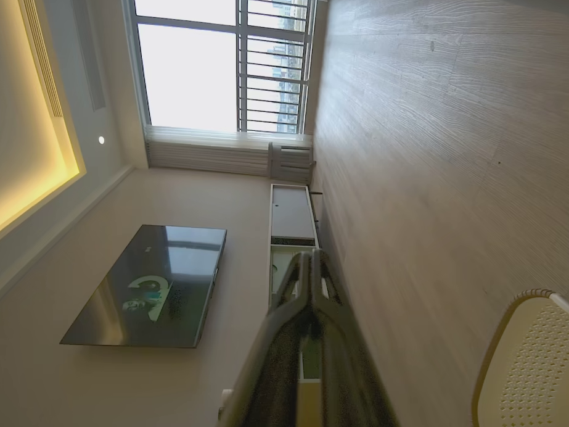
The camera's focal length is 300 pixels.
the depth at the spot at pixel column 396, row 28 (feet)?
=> around 4.0ft
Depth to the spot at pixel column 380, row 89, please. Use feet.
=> around 4.7ft
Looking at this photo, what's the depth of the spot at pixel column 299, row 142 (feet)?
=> around 12.2ft
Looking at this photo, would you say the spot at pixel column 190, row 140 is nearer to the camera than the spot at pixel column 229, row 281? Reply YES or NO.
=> NO
